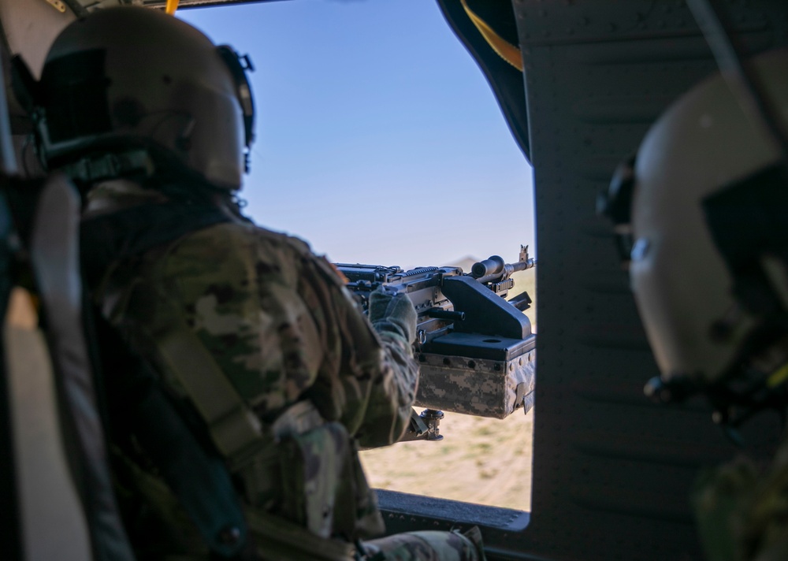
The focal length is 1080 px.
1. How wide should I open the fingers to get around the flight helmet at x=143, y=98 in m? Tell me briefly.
Somewhere near 0.23 meters.
